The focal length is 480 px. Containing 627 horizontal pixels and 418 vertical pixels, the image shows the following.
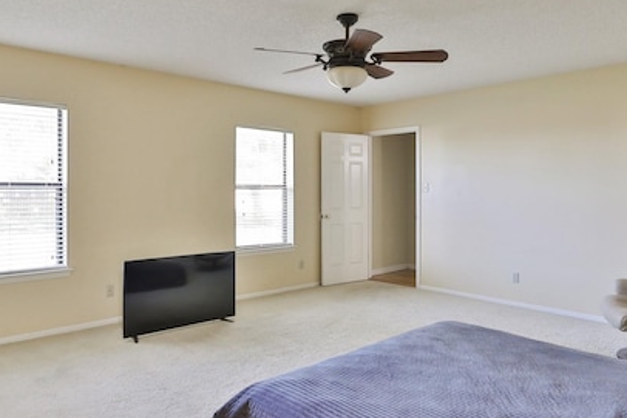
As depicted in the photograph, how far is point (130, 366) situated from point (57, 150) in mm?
2107

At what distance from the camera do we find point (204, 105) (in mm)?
5256

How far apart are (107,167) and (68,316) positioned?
1435 mm

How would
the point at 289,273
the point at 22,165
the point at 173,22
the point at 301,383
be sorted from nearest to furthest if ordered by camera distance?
the point at 301,383 → the point at 173,22 → the point at 22,165 → the point at 289,273

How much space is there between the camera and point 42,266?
13.8 feet

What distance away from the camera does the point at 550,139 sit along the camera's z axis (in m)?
5.26

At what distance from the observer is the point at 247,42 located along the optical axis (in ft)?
12.7

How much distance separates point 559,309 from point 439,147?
2.30 meters

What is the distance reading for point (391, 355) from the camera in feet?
8.41

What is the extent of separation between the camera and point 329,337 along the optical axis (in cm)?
427

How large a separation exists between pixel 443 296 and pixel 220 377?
3.41 meters

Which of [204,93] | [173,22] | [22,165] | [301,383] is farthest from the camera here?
[204,93]

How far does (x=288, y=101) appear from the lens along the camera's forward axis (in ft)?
20.0

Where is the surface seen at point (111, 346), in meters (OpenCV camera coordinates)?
(-1.68, 1.14, 3.96)

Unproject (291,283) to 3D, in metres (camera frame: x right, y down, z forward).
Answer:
(-0.30, 0.95, 6.22)

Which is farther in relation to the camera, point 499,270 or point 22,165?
point 499,270

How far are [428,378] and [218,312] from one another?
2.84 metres

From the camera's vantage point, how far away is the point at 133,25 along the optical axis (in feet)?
11.3

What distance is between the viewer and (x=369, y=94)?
6.11m

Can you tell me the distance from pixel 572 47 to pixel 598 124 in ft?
3.71

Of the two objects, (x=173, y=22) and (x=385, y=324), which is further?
(x=385, y=324)

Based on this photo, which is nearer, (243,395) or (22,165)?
(243,395)

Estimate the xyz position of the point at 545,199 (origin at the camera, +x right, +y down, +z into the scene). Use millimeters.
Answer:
(2499, -109, 5321)
